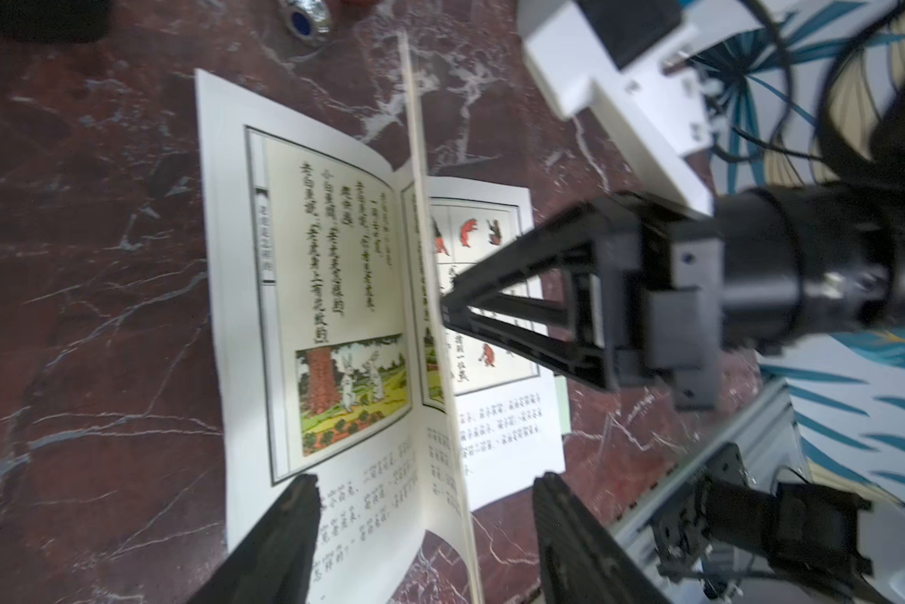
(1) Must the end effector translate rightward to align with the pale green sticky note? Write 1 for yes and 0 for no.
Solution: 1
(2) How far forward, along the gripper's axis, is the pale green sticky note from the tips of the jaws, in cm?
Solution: approx. 20.1 cm
